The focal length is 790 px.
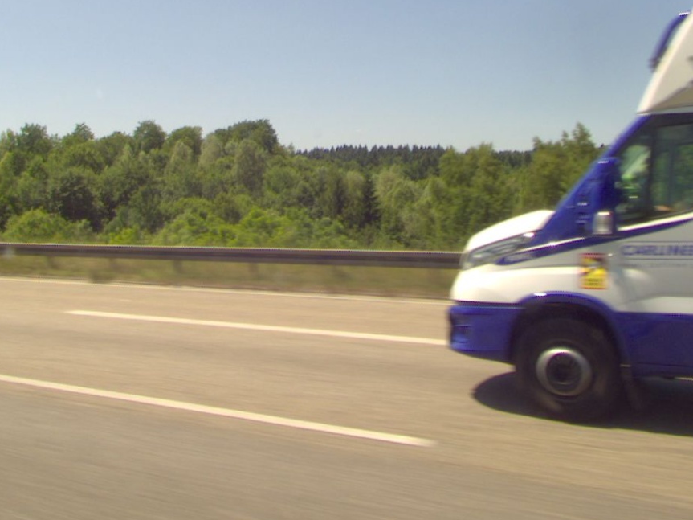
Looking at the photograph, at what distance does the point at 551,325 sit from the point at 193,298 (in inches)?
353

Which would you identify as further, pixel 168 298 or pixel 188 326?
pixel 168 298

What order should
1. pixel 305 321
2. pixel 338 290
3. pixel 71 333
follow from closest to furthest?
1. pixel 71 333
2. pixel 305 321
3. pixel 338 290

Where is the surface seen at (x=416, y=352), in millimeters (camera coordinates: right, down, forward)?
(716, 950, 8765)

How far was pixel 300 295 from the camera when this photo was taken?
14.7 metres

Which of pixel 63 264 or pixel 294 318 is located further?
pixel 63 264

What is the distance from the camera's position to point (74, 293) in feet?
47.6

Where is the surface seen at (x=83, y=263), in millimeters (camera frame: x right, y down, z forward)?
(-6534, 100, 18956)

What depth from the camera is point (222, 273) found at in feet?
54.9

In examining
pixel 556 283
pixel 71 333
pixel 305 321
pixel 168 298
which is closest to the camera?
pixel 556 283

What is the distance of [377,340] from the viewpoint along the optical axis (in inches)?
372

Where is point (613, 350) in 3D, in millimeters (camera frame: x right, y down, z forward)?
(1877, 602, 5958)

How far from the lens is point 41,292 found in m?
14.7

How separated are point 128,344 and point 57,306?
162 inches

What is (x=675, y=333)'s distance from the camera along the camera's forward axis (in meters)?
5.55

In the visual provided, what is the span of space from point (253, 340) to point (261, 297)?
4.93m

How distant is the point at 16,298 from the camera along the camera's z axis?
44.7 feet

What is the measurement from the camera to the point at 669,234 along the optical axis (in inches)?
220

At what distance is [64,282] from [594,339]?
45.5 ft

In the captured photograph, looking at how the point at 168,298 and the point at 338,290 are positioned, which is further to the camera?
the point at 338,290

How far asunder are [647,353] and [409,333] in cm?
463

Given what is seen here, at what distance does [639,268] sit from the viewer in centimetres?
568

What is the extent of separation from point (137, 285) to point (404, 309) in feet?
22.7
